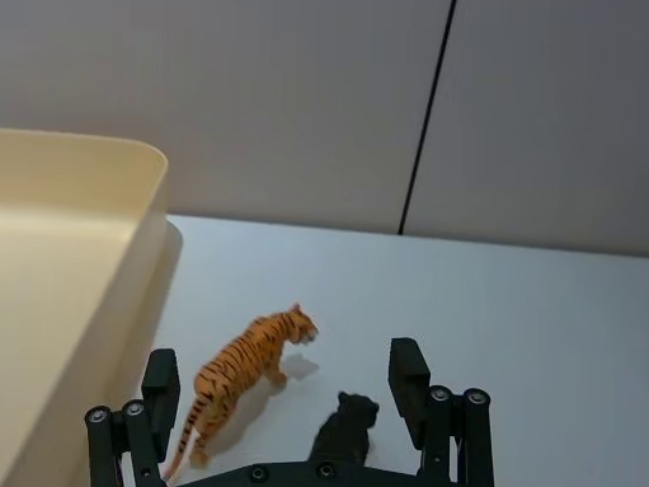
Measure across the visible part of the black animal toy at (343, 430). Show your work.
True size ~ 2.8 cm
Endpoints: (322, 425), (368, 437)
Size in the image = sqrt((368 - 322)**2 + (437 - 425)**2) = 48 px
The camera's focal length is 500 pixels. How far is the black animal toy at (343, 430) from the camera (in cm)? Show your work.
Distance from the camera = focal length * true size / size in the image = 500 * 2.8 / 48 = 29.2 cm
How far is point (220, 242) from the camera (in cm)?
45.5
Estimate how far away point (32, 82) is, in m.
0.431
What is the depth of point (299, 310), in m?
0.306
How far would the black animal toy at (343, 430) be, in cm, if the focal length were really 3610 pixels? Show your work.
Distance from the camera = focal length * true size / size in the image = 3610 * 2.8 / 48 = 210.6 cm
